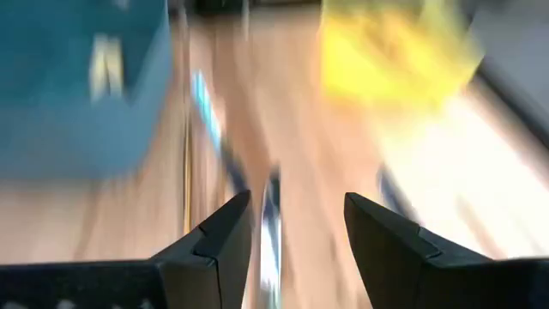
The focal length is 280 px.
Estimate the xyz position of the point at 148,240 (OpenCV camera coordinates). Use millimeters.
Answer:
(-122, 80, 256)

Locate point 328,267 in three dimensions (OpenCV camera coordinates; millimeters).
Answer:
(44, 100, 246)

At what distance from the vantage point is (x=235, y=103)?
379 mm

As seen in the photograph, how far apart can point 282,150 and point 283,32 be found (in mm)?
277

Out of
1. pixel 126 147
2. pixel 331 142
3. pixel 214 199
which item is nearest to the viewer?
pixel 126 147

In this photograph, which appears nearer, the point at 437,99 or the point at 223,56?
the point at 437,99

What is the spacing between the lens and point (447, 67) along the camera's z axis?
38.7 cm

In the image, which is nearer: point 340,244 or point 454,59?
point 340,244

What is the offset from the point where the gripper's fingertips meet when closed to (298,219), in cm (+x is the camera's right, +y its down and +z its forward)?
(0.9, 4.6, 16.5)

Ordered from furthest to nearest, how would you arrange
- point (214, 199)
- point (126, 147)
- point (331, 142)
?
1. point (331, 142)
2. point (214, 199)
3. point (126, 147)

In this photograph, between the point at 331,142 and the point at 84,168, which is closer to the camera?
the point at 84,168

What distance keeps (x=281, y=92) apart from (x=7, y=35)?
333 mm

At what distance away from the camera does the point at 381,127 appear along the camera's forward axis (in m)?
0.356

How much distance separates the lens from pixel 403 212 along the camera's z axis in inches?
11.05

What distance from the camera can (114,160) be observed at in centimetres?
25.4

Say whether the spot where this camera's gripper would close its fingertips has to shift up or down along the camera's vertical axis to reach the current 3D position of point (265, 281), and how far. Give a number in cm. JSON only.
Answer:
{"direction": "down", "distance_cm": 9.1}

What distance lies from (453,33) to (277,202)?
13.48 inches

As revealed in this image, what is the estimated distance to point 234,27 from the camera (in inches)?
19.99

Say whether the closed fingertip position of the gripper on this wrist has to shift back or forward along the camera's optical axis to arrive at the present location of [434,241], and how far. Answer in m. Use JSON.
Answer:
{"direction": "back", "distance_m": 0.042}

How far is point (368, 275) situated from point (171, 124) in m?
0.322

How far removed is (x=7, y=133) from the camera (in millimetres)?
206

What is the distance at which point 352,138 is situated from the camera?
0.343 metres

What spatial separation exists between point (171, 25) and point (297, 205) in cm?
40.9

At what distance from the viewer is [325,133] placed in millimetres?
348

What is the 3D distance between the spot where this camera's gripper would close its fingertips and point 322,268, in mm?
162

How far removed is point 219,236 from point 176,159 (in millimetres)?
271

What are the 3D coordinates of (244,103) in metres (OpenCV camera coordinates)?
(-0.047, -0.070, 0.380)
